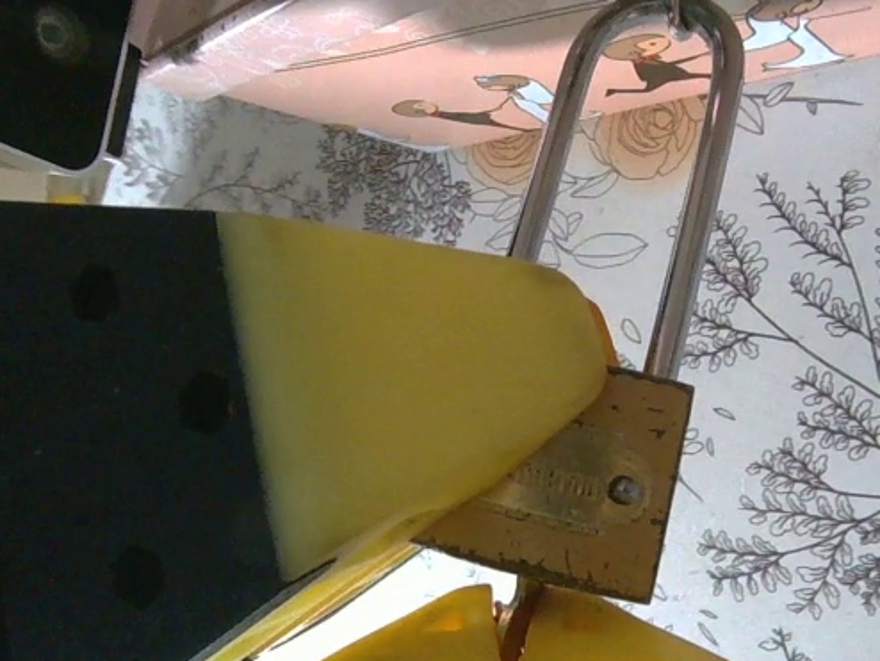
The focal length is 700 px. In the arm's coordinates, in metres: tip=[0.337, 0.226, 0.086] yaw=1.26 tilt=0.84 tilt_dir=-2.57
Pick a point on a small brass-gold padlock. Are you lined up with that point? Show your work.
Small brass-gold padlock: at (579, 499)
Where the gripper would land if lowered vertically: (734, 536)
Offset right in the picture ≈ 0.018 m, ignoring height (the point only appears left of the landing spot because of the viewpoint)
Offset up in the picture ≈ 0.019 m
Picture right, in the arm's axes = (cos(yaw), sin(yaw)) = (cos(1.26), sin(1.26)) = (0.306, 0.952)
Picture up, in the arm's axes = (-sin(yaw), cos(yaw)) = (-0.952, 0.306)
Move = offset right × picture right + offset up × picture up = 0.018 × (0.306, 0.952) + 0.019 × (-0.952, 0.306) = (-0.013, 0.023) m
New position = tip + move = (0.337, 0.226) + (-0.013, 0.023) = (0.324, 0.249) m
Length of the move = √((-0.013)² + 0.023²) = 0.026 m
Lined up (within 0.02 m)? 0.026 ≥ 0.02, so no
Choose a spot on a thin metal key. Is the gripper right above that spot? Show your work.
Thin metal key: at (521, 617)
Where the gripper would land if lowered vertically: (734, 536)
Offset right in the picture ≈ 0.010 m, ignoring height (the point only appears left of the landing spot because of the viewpoint)
Offset up in the picture ≈ 0.005 m, ignoring height (the point only appears below the landing spot because of the viewpoint)
Picture right, in the arm's axes = (cos(yaw), sin(yaw)) = (cos(1.26), sin(1.26)) = (0.306, 0.952)
Picture up, in the arm's axes = (-sin(yaw), cos(yaw)) = (-0.952, 0.306)
Move = offset right × picture right + offset up × picture up = 0.010 × (0.306, 0.952) + 0.005 × (-0.952, 0.306) = (-0.002, 0.011) m
New position = tip + move = (0.337, 0.226) + (-0.002, 0.011) = (0.335, 0.237) m
Length of the move = √((-0.002)² + 0.011²) = 0.011 m
Lined up (within 0.02 m)? 0.011 < 0.02, so yes
